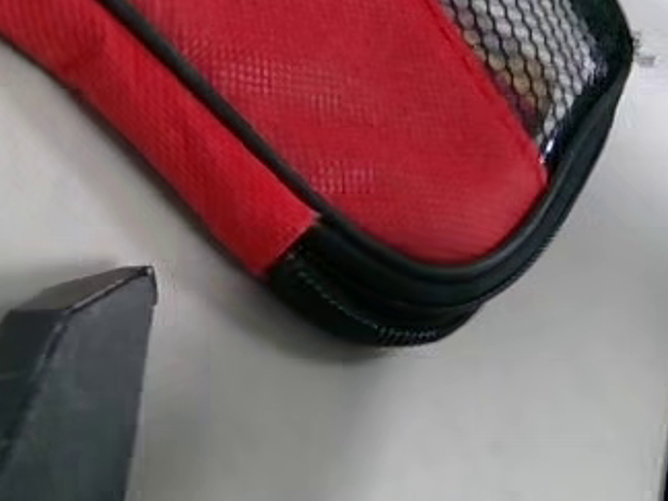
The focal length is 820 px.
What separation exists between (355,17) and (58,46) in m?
0.054

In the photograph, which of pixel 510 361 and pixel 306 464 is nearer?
pixel 306 464

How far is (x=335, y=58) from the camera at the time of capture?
13.6 centimetres

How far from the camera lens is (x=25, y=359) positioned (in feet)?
0.235

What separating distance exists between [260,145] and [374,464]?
0.169 feet

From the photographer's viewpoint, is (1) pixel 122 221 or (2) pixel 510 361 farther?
(2) pixel 510 361

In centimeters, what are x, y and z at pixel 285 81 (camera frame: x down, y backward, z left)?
(-2.6, -12.6, 0.8)

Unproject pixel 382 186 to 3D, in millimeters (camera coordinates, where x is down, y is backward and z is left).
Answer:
(-10, -127, -8)

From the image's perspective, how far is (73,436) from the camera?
75 mm

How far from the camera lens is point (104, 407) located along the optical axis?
0.275 feet

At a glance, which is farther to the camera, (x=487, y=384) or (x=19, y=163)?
(x=487, y=384)

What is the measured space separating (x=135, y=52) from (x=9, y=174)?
0.024 meters

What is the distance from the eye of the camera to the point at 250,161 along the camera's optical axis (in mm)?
116

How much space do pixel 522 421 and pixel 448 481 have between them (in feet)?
0.083

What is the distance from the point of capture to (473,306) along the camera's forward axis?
131 mm

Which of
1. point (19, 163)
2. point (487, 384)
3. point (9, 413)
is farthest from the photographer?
point (487, 384)

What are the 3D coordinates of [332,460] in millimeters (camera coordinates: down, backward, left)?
(31, -121, 0)

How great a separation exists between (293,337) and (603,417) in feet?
0.254

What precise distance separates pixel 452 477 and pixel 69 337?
0.262 ft

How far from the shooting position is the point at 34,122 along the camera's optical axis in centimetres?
11.4

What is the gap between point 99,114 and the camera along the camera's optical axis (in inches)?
4.78

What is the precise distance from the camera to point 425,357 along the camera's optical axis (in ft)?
0.472

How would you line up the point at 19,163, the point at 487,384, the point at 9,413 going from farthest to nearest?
1. the point at 487,384
2. the point at 19,163
3. the point at 9,413
